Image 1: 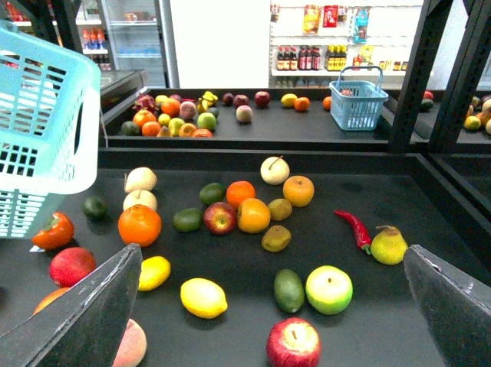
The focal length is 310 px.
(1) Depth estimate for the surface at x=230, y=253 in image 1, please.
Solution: about 70.5 centimetres
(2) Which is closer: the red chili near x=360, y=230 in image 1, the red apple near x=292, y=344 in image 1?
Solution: the red apple
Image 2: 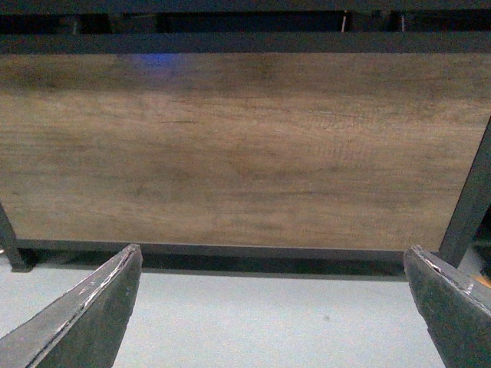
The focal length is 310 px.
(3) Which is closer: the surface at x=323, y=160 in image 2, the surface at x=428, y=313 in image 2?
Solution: the surface at x=428, y=313 in image 2
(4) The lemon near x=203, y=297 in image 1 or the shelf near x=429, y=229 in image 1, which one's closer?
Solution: the lemon
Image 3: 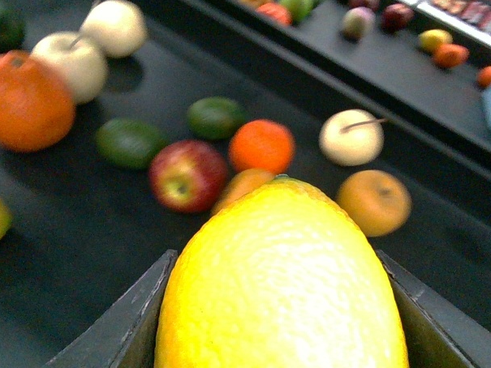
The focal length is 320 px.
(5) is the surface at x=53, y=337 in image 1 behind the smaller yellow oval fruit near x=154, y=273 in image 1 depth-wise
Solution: nope
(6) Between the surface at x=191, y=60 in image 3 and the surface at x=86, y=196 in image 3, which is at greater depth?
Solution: the surface at x=191, y=60 in image 3
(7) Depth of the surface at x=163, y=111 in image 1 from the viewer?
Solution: about 153.4 centimetres
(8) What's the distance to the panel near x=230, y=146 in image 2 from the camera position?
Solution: about 53.8 centimetres
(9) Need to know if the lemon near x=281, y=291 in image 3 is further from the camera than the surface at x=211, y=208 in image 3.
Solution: nope
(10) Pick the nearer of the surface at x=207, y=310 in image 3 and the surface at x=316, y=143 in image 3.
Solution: the surface at x=207, y=310 in image 3
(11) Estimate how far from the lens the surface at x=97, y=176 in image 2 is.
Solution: about 58.6 centimetres
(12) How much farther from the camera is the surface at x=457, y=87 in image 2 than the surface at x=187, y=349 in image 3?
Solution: 39.9 centimetres
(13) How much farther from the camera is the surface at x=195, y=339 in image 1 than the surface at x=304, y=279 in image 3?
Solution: 45.9 centimetres
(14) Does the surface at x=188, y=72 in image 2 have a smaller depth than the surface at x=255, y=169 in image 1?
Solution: yep
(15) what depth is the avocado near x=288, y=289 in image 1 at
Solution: about 56.0 centimetres
